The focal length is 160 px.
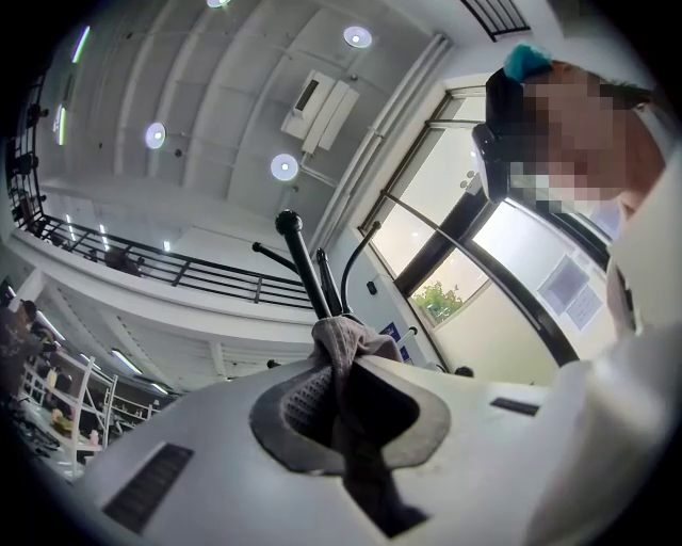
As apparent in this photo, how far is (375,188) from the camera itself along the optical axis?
2.994m

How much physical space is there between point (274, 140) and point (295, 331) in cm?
412.0

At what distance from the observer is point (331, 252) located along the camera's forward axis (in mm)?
3737

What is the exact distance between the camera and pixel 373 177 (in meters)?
2.890

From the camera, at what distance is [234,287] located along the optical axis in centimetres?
218.8

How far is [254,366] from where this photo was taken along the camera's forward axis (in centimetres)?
273.9

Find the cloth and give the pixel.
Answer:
(343, 343)

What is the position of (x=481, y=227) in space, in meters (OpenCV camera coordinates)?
(1.467, -0.489, 1.374)

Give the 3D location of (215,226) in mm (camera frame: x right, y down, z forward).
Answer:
(-2911, -1076, 3054)

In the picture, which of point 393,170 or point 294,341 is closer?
point 294,341

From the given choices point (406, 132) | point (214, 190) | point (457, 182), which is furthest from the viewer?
point (214, 190)

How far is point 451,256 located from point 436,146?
6.815 ft

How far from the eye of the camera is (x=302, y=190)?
148.02 inches

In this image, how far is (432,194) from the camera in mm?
2110

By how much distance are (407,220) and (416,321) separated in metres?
1.646

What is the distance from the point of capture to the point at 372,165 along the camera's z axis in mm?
2869

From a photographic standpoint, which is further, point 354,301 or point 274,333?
point 354,301

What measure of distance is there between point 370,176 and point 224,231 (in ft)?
11.144
